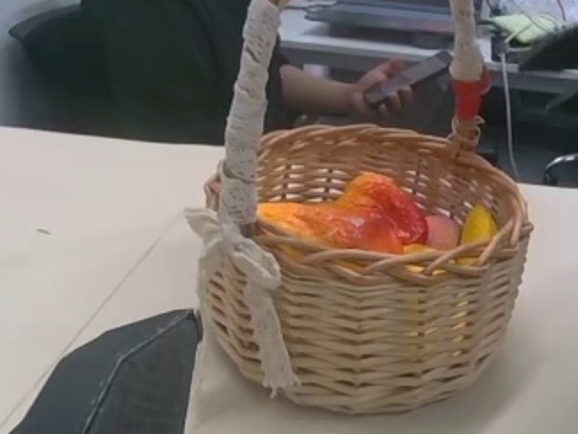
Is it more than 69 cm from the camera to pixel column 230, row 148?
No
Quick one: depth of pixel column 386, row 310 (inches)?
13.3 in
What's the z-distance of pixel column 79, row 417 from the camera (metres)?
0.068 m
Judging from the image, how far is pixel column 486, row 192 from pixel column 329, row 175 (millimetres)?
118 mm
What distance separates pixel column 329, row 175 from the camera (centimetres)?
51.6 cm
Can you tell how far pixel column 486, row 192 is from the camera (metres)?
0.452 m
